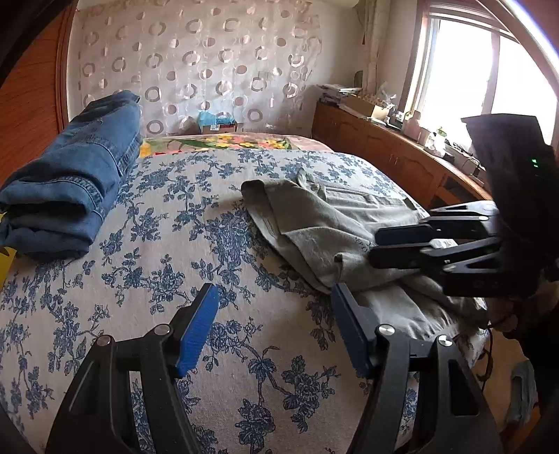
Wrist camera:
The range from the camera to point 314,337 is 14.6 centimetres.
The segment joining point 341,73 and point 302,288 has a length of 234.0 centimetres.
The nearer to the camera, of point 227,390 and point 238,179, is point 227,390.
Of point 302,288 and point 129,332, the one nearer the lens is point 129,332.
